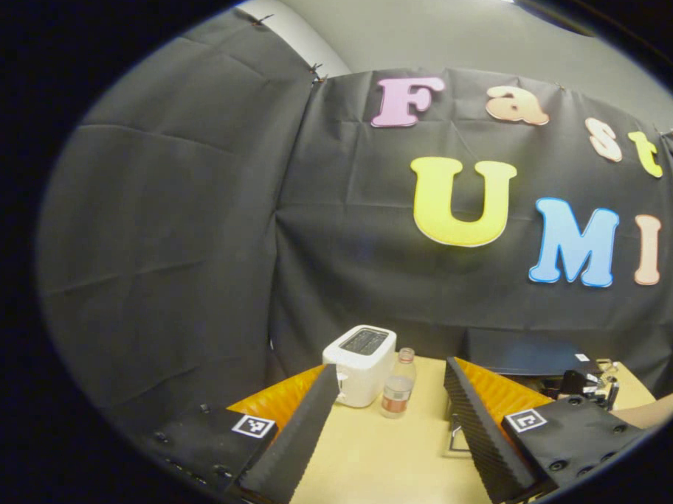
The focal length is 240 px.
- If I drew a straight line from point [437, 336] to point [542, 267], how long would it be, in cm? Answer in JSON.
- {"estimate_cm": 45.0}
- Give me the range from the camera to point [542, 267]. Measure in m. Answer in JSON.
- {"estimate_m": 0.533}
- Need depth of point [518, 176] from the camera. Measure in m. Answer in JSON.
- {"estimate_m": 0.585}
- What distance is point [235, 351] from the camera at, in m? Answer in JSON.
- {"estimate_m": 0.706}
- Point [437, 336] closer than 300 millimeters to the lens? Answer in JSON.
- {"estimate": false}
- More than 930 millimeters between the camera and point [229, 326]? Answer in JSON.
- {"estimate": false}
